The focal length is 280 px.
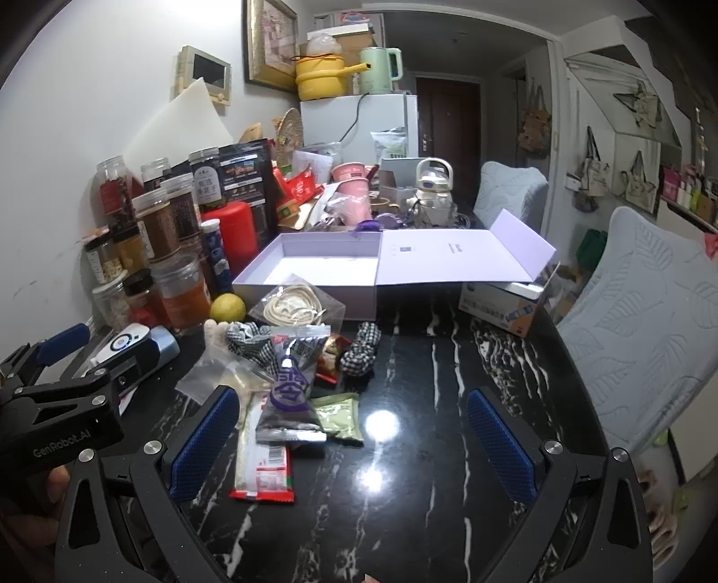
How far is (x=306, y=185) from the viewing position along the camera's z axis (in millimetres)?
662

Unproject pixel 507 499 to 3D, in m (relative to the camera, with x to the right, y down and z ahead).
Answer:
(0.137, 0.171, 0.171)

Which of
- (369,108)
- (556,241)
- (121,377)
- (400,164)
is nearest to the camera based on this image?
(121,377)

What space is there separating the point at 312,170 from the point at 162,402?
660 mm

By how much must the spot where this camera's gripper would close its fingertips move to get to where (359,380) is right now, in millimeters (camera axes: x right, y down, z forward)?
(6, 48, 181)

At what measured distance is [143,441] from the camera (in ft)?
0.738

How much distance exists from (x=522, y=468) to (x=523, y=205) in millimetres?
684

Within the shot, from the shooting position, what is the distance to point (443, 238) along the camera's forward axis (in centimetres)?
47.1

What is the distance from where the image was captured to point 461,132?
3103 millimetres

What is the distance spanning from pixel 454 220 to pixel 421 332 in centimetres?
30.0

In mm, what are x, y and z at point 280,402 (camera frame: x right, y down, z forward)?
(-66, 87, 233)

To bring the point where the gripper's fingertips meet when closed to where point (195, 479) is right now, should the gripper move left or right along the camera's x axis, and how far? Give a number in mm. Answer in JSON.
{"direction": "left", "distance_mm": 53}

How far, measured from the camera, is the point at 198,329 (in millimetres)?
389

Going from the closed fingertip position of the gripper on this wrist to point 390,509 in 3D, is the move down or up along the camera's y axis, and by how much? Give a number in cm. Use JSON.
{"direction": "down", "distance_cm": 13.3}

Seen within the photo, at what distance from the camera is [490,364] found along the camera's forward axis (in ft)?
1.023

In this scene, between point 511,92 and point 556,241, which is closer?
point 556,241

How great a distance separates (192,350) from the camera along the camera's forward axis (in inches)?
14.22

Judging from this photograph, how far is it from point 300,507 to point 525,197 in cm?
72.4

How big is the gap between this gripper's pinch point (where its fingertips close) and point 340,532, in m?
0.152

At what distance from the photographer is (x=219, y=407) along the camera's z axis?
91mm

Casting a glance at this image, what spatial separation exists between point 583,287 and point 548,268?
1817mm

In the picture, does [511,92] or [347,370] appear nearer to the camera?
[347,370]

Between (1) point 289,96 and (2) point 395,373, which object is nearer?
(2) point 395,373

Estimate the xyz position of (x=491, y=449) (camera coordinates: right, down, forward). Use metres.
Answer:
(0.051, 0.053, 0.084)

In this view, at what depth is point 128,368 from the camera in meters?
0.103

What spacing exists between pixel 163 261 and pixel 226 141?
50.8 centimetres

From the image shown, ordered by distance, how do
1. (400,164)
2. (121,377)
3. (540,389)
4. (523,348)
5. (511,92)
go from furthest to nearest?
(511,92) > (400,164) > (523,348) > (540,389) > (121,377)
